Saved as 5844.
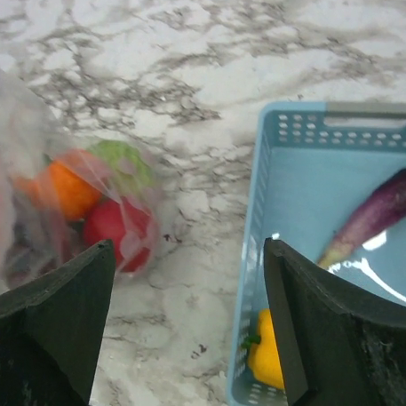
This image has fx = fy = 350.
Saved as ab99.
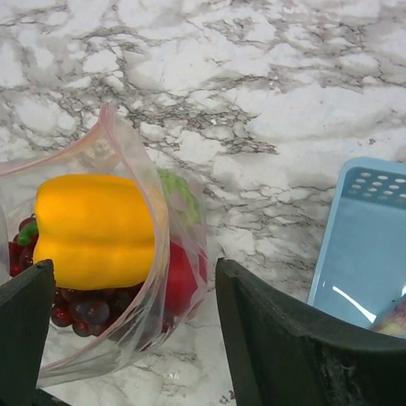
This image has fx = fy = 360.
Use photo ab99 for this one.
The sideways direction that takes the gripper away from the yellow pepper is right.
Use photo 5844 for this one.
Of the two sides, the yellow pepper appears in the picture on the right.
